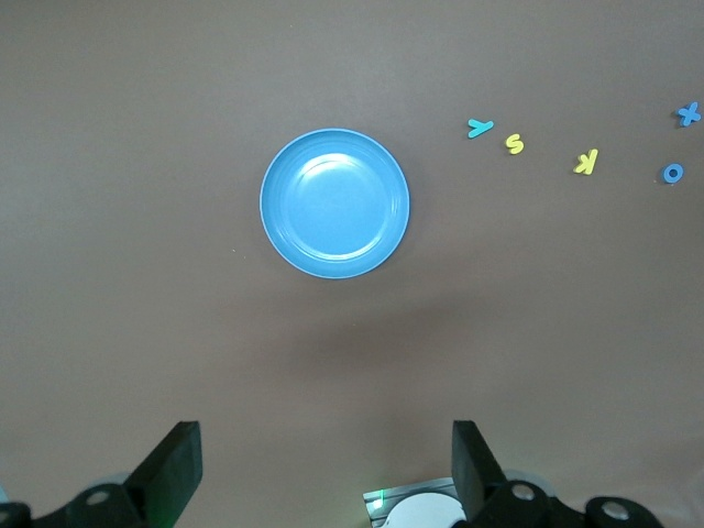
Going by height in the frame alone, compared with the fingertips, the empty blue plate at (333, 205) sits higher.
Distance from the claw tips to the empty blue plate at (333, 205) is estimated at 44.2 centimetres.
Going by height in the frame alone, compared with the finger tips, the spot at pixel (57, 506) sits lower.
